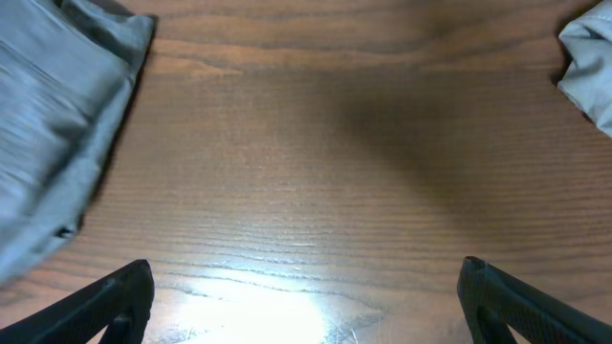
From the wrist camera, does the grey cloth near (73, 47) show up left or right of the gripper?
left

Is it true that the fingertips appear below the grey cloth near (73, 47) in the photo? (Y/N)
Y

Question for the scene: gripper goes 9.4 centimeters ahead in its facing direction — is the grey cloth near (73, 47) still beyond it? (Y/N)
Y

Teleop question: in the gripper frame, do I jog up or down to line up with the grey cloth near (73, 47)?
up

